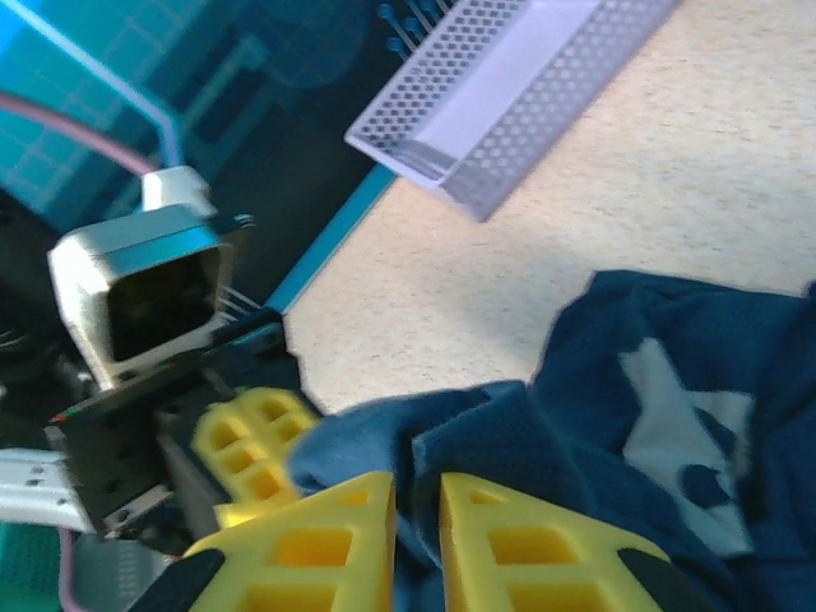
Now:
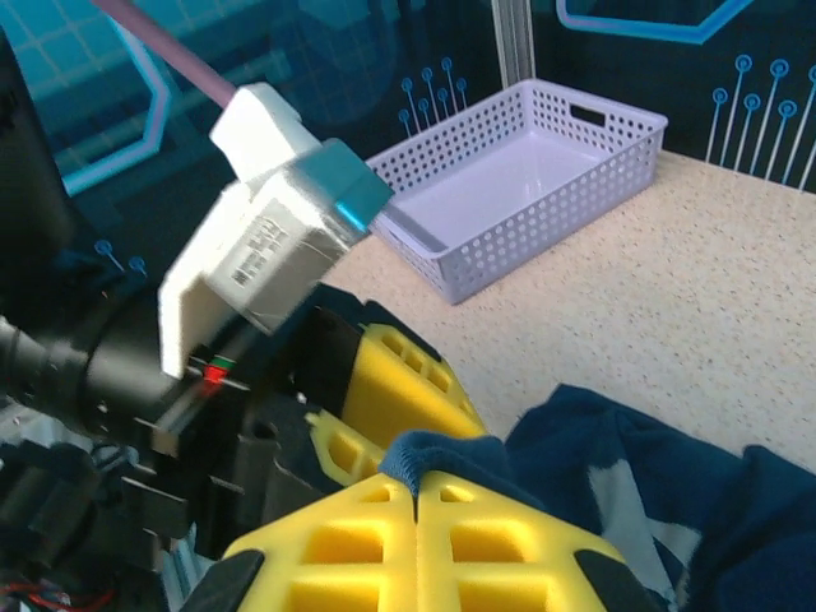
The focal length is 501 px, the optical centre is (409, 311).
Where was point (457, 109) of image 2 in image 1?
[445, 12]
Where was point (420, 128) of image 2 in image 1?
[413, 50]
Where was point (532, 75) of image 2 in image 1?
out of view
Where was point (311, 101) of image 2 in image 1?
[297, 70]
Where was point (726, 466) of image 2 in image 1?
[777, 313]
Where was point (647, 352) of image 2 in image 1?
[687, 209]
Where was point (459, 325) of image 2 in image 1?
[490, 242]
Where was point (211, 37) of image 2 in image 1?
[183, 52]
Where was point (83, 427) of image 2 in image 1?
moved
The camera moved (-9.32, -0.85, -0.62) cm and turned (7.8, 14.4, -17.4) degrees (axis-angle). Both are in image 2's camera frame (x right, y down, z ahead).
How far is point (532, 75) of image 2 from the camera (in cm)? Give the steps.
Match in image 1: out of view, so can't triangulate
Depth ≈ 79.9 cm
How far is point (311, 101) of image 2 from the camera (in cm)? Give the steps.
Match in image 1: (297, 70)
Lens distortion: small
Corrected for the turn = (297, 70) rotated by (-7.8, -14.4, 17.4) degrees = (239, 94)
Disparity in x = 239 - 311 = -72 px
Pixels from centre = 239 - 409 = -170 px
Depth = (focal length · move right - pixels from centre · move ahead) / disparity = (501 · (-9.32) - (-170) · (-0.62)) / (-72) = (-4669.32 - 105.4) / (-72) = -4774.72 / (-72) = 66.3 cm
